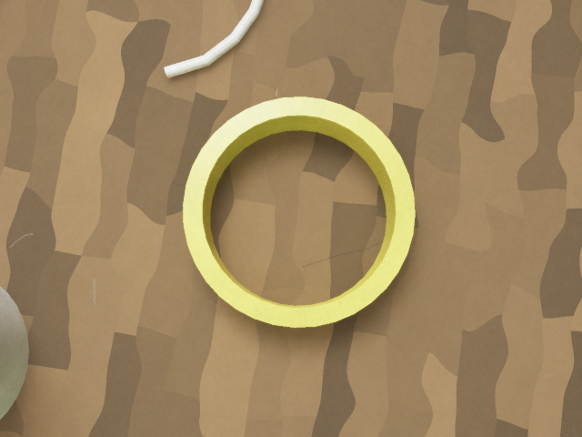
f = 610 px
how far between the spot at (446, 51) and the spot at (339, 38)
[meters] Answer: approx. 0.048 metres
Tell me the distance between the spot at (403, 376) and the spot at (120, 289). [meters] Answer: approx. 0.125 metres
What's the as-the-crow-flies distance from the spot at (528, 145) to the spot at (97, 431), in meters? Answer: approx. 0.220 metres
